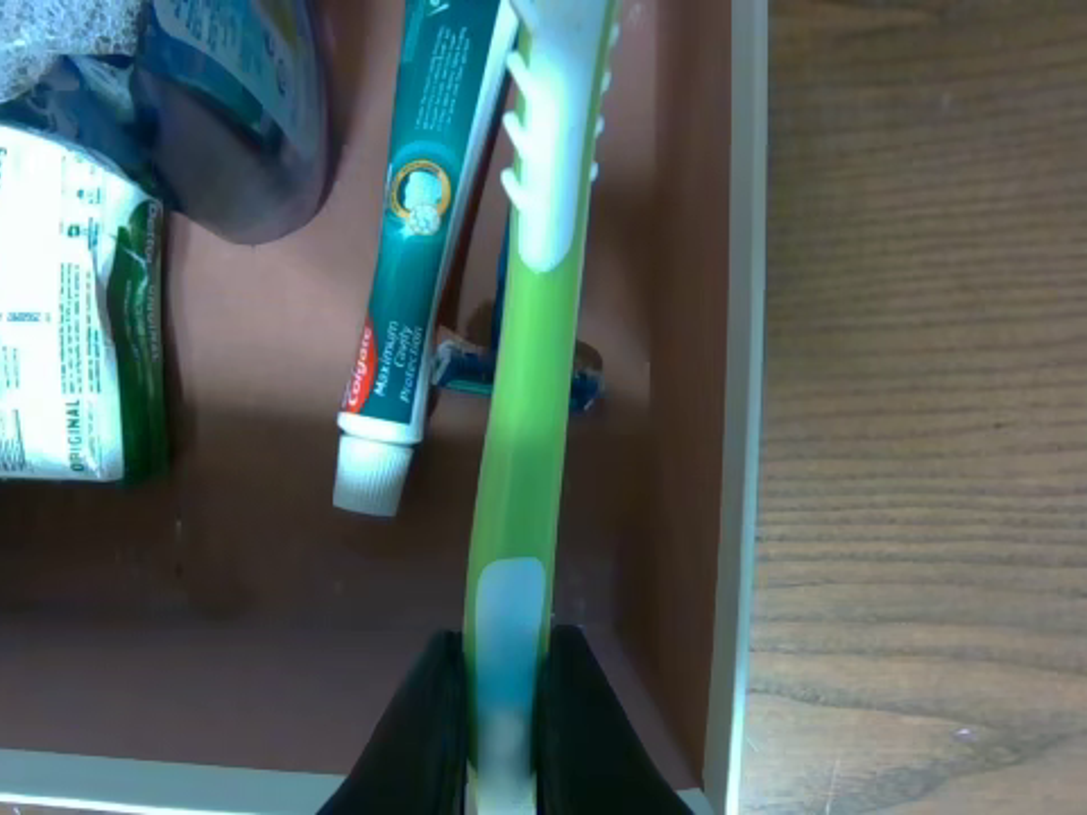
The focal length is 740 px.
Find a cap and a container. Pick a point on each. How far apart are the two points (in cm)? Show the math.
Cap: pixel (374, 462), depth ≈ 17.4 cm
Container: pixel (78, 646), depth ≈ 17.5 cm
Difference across the image ≈ 8.4 cm
Depth difference = 17.5 − 17.4 = 0.1 cm
Total distance = √(difference across the image² + depth difference²) = √(8.4² + 0.1²) = 8.4 cm
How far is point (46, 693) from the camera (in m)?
0.144
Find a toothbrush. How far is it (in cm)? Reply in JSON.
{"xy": [551, 35], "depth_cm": 8.4}
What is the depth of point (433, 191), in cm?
17.3
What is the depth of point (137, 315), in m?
0.182
